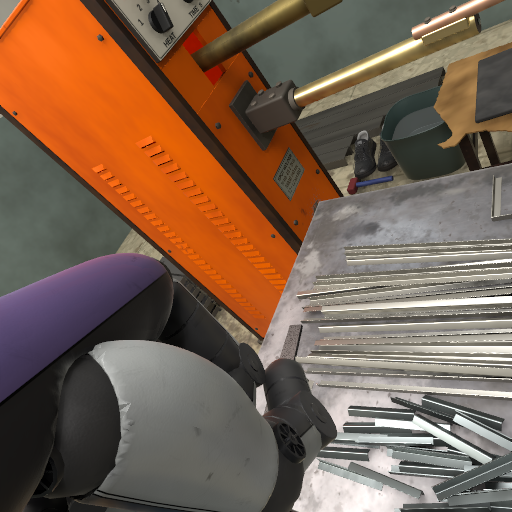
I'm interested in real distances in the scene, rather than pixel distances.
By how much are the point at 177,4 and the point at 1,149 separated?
2470 millimetres

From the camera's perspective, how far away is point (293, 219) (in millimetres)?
1028

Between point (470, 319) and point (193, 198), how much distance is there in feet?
2.375

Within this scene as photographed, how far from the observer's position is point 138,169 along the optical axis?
1.032 m

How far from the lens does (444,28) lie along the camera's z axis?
25.31 inches

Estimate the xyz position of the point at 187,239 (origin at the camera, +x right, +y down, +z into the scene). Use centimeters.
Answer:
(-20.0, -4.8, 123.0)

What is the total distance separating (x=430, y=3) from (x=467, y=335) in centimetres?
230.2

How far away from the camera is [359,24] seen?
239.1cm

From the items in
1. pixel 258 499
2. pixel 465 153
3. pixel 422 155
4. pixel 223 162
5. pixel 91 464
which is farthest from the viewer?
pixel 422 155

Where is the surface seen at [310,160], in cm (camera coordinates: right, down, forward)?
(14.2, -24.9, 110.3)

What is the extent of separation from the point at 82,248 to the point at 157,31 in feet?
8.528

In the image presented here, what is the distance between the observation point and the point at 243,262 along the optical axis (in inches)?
47.89

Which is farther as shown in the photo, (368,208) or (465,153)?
(465,153)

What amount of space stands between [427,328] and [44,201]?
2965 millimetres

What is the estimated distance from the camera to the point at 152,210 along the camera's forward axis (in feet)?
3.837

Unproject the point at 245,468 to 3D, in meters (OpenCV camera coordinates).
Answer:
(-0.004, 0.072, 0.143)

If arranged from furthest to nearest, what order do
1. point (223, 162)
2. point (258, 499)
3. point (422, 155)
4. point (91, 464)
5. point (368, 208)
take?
point (422, 155), point (223, 162), point (368, 208), point (258, 499), point (91, 464)

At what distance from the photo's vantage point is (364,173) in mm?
1952

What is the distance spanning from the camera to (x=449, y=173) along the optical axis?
1681 millimetres

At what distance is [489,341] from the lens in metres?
0.445

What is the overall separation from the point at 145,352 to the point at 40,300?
35mm

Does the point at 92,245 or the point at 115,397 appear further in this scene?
the point at 92,245
